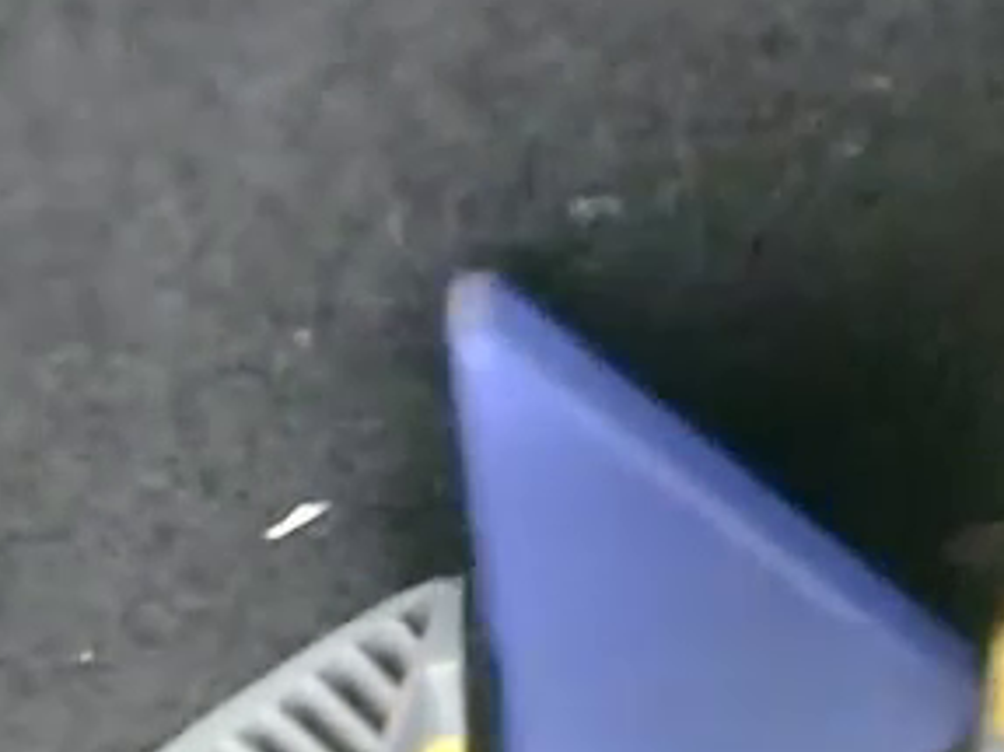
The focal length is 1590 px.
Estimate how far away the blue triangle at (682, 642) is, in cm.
10.7
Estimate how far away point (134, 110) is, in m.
0.089
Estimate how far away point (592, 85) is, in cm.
8.9
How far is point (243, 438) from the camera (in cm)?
10.0
